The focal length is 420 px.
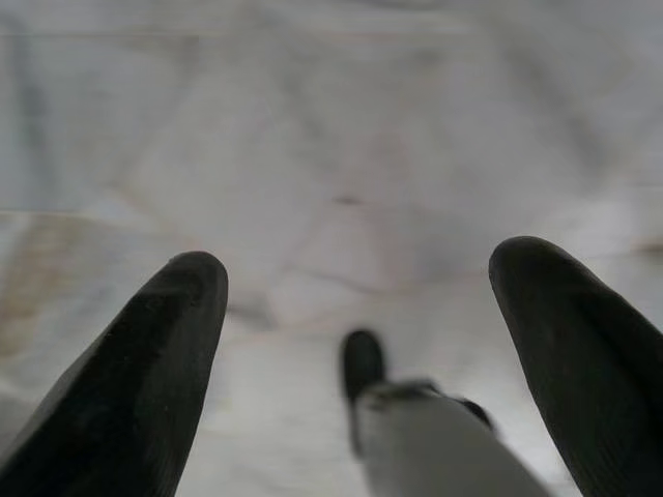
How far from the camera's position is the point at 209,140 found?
749mm

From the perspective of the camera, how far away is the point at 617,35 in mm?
750

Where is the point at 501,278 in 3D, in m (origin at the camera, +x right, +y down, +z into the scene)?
(0.039, 0.006, 0.099)

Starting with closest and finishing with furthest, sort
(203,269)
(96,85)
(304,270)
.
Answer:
(203,269), (304,270), (96,85)

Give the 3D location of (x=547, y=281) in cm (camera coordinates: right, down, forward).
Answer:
(4.1, 0.6, 8.2)

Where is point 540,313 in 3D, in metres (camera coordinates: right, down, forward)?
(0.039, 0.012, 0.081)

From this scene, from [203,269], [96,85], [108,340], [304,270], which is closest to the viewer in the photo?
[108,340]

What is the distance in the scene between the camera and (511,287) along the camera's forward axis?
0.094 m

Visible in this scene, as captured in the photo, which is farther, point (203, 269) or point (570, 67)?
point (570, 67)

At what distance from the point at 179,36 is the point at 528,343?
2.849ft

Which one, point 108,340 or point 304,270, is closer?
point 108,340

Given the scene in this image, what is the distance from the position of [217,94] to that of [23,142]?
39.5 centimetres

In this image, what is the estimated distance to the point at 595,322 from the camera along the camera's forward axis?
0.221 ft

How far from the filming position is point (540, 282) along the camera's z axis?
83 mm

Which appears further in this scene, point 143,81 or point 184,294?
point 143,81

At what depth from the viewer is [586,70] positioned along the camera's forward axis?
0.746m

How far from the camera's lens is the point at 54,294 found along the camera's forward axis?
74.2 centimetres

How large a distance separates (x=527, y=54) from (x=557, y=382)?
2.714 feet

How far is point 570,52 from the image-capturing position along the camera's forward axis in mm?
749

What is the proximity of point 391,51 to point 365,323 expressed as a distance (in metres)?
0.478

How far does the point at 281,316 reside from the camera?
67.3 cm

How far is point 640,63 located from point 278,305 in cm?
76.6
